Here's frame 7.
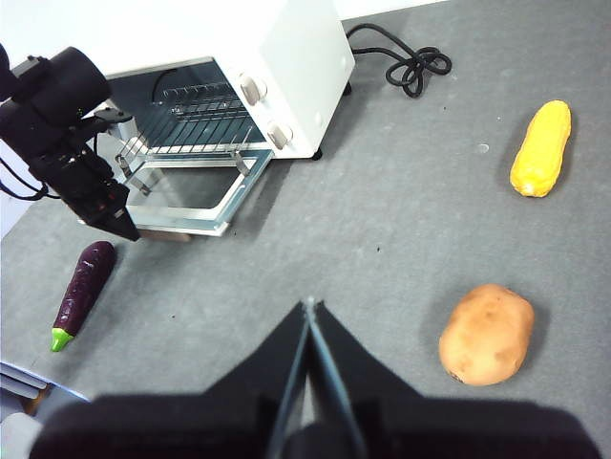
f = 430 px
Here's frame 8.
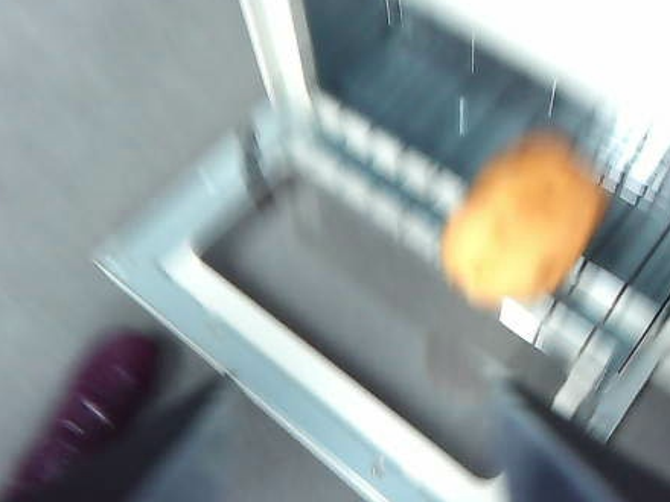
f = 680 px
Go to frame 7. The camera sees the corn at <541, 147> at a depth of 17.6 in.
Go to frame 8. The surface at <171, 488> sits 3.7 in from the camera.
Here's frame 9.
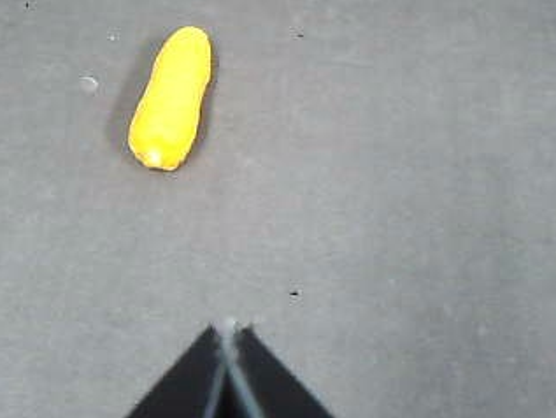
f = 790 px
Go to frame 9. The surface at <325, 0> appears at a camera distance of 26.7 in.
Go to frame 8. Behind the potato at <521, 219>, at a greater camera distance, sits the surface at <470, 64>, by 7.0 in.
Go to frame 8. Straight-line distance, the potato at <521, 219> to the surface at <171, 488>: 10.2 in.
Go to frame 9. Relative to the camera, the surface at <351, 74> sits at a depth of 24.9 in.
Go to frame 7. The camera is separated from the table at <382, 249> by 19.4 in.
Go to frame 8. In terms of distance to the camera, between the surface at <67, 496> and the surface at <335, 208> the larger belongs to the surface at <335, 208>.
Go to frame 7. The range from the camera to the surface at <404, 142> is 23.0 in.
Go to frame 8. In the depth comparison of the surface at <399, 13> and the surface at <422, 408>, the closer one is the surface at <422, 408>.
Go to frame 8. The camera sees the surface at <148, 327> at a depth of 18.0 in.
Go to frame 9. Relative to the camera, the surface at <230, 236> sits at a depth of 20.8 in.
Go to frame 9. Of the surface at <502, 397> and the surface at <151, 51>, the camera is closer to the surface at <502, 397>.
